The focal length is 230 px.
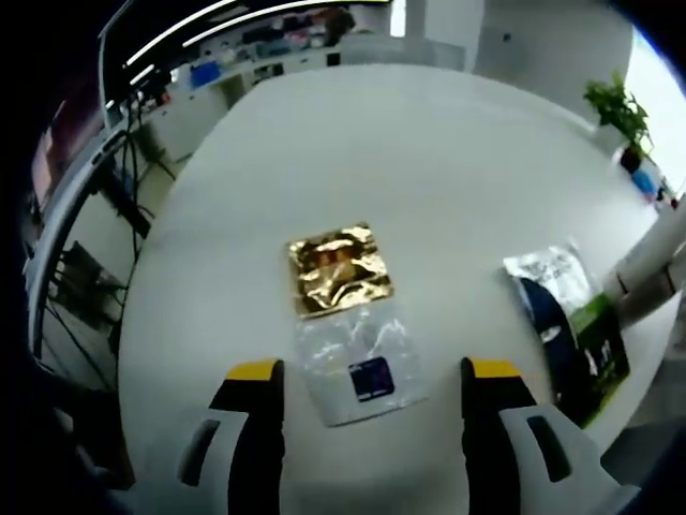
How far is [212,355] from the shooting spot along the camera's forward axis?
0.390ft

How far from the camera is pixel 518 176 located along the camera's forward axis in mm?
216

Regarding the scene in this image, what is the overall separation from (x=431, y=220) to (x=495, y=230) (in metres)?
0.059

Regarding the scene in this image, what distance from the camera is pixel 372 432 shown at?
98 millimetres

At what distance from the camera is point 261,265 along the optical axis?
0.156 metres

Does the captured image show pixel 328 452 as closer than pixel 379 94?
Yes

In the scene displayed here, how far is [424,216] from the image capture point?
17.8 cm

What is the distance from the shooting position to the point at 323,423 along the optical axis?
3.99 inches

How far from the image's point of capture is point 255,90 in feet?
1.644

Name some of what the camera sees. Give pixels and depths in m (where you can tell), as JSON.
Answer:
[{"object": "dark blue square", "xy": [373, 380], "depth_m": 0.115}, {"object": "gold foil sachet", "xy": [339, 269], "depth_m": 0.153}, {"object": "white table", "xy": [428, 161], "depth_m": 0.223}, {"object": "packet", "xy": [570, 322]}]

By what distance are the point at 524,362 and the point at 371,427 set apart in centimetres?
10.5

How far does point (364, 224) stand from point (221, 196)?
16.4 cm

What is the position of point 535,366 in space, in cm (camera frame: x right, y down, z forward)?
(11.4, 6.8, 10.9)

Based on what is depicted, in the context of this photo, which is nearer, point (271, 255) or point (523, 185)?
point (271, 255)

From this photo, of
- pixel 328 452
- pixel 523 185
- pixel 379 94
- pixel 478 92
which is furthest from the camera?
pixel 478 92

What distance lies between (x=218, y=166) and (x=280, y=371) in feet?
0.922

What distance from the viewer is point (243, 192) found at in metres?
0.204

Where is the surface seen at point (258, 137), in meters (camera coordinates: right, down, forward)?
(-0.158, -0.188, 0.275)
